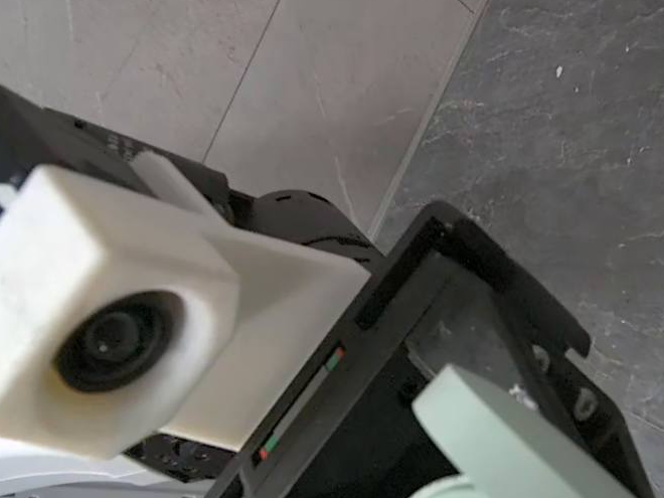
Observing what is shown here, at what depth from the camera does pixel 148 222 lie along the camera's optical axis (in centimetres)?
10.4

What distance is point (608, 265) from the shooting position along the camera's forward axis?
19.91 inches

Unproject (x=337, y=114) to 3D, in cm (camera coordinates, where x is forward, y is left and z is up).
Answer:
(79.8, -1.3, 14.2)

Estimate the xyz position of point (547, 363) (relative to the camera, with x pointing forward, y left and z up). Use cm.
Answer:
(14.5, -4.9, -2.4)

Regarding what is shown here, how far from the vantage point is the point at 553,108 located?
2.001ft

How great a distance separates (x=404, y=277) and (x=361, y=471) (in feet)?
0.138

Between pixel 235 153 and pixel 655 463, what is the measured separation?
0.518m

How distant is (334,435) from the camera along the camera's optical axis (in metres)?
0.143

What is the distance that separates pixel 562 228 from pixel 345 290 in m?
0.441

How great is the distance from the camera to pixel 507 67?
0.680 m

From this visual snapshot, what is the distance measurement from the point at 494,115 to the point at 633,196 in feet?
0.659

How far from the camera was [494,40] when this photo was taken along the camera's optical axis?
712 mm

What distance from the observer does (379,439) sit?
0.477ft

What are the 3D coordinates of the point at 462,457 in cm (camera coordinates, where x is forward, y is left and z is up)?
(8.2, -1.7, -2.5)

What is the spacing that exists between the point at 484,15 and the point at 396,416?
0.670m

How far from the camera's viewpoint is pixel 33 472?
312 millimetres

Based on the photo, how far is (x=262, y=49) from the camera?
2.435ft

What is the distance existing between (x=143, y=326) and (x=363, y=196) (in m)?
0.745
